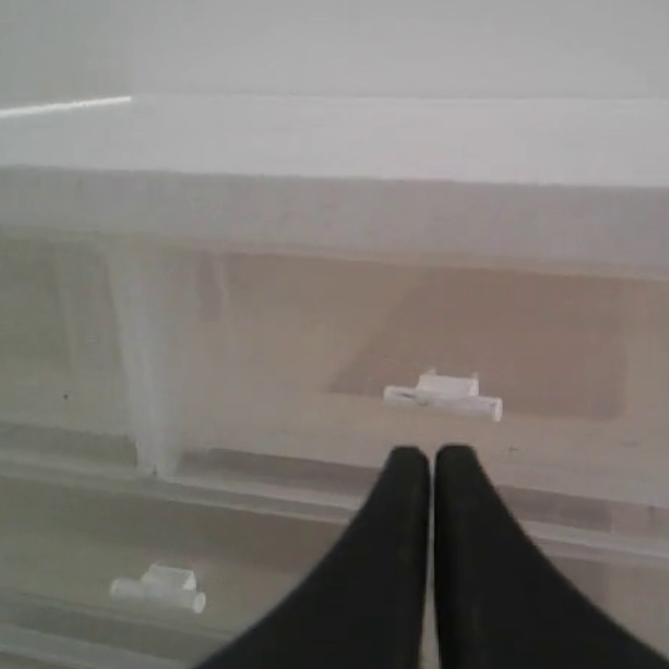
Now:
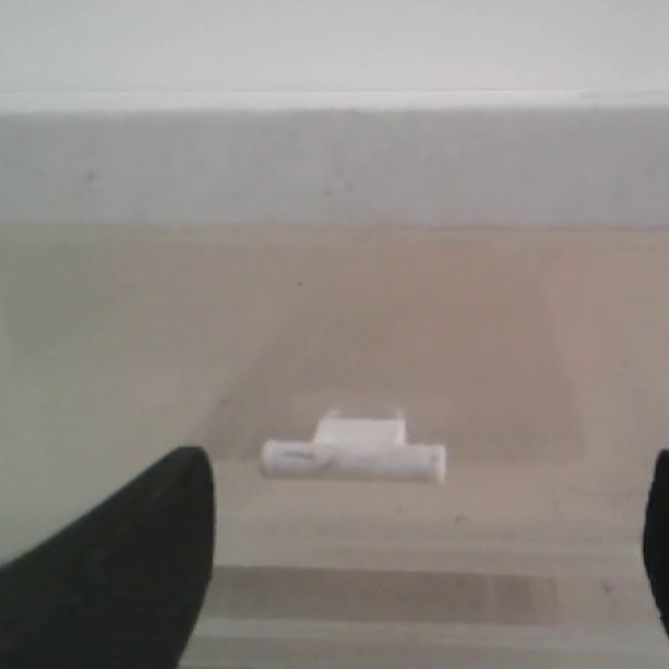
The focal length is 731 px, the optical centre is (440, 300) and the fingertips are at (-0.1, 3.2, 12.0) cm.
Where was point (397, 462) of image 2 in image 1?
[469, 406]
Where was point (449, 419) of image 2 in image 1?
[511, 382]
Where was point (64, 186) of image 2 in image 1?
[272, 220]
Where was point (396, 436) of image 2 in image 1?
[470, 389]
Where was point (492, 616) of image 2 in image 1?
[557, 520]
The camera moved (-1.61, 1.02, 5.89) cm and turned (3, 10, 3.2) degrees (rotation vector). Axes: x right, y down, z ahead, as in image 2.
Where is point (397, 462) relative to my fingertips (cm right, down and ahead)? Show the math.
Same point in image 1: (469, 406)
Lens distortion: small
With the camera's turn undone = (469, 406) rotated by (-3, -10, -3.2) degrees = (348, 448)
Parallax in x = 348 - 397 = -49 px
Pixels from centre = 348 - 440 = -92 px
Depth = (focal length * move right - pixels from centre * move ahead) / parallax = (731 * (-1.61) - (-92) * 5.89) / (-49) = (-1176.91 - (-541.88)) / (-49) = -635.03 / (-49) = 13.0 cm
Right of the camera = (x - centre x) * depth / focal length = (397 - 440) * 13.0 / 731 = -0.8 cm
Down from the camera = (y - centre y) * depth / focal length = (462 - 300) * 13.0 / 731 = 2.9 cm
From the fingertips = (right, down, depth) - fingertips = (-0.8, 2.9, 13.0) - (-0.1, 3.2, 12.0) = (-0.7, -0.3, 1.0) cm
Between the fingers? maybe
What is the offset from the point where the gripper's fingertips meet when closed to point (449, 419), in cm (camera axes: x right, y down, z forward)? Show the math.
Same point in image 1: (511, 382)
Lens distortion: small
With the camera's turn undone = (511, 382) rotated by (-3, -10, -3.2) degrees = (389, 420)
Parallax in x = 389 - 449 = -60 px
Pixels from centre = 389 - 440 = -51 px
Depth = (focal length * move right - pixels from centre * move ahead) / parallax = (731 * (-1.61) - (-51) * 5.89) / (-60) = (-1176.91 - (-300.39)) / (-60) = -876.52 / (-60) = 14.6 cm
Right of the camera = (x - centre x) * depth / focal length = (449 - 440) * 14.6 / 731 = 0.2 cm
Down from the camera = (y - centre y) * depth / focal length = (419 - 300) * 14.6 / 731 = 2.4 cm
From the fingertips = (right, down, depth) - fingertips = (0.2, 2.4, 14.6) - (-0.1, 3.2, 12.0) = (0.3, -0.8, 2.6) cm
Between the fingers? no
